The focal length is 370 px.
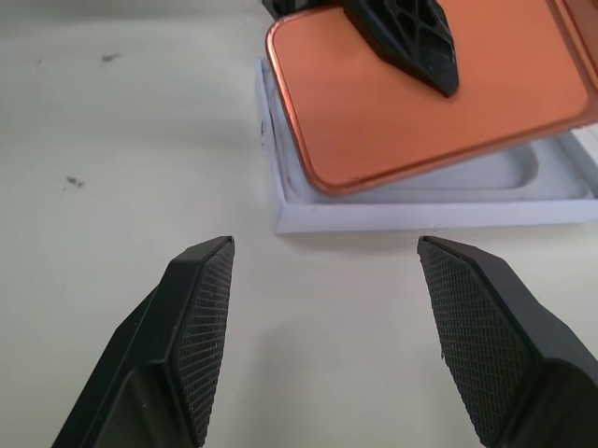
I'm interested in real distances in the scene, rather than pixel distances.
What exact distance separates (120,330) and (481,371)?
2.62 inches

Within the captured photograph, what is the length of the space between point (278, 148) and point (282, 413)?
108 mm

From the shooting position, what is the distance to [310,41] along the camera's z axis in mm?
137

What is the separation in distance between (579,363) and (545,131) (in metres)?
0.10

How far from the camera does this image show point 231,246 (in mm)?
99

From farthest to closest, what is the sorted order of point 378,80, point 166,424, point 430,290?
point 378,80 → point 430,290 → point 166,424

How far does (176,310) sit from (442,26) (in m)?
0.12

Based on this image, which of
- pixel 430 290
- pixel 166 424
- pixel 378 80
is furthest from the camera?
pixel 378 80

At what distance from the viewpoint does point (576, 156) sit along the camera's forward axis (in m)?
0.22

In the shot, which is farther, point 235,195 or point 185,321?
point 235,195

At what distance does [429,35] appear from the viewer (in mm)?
125

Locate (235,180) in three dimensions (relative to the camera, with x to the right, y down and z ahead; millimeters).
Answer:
(-26, -19, 163)

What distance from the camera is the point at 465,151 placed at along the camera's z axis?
12.7 cm

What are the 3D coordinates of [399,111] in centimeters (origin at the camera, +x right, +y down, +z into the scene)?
(3.7, -4.0, 13.0)

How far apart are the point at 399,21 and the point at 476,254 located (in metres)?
0.09

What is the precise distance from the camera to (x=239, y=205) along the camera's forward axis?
15.6 centimetres

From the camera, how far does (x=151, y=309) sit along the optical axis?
0.07 meters

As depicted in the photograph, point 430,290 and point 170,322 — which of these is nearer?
point 170,322

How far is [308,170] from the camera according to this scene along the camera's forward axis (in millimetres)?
130

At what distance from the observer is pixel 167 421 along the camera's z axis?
62 mm

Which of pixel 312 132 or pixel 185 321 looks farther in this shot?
pixel 312 132

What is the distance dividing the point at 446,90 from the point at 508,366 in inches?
3.88

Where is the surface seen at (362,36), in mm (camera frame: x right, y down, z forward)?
(25, -69, 135)
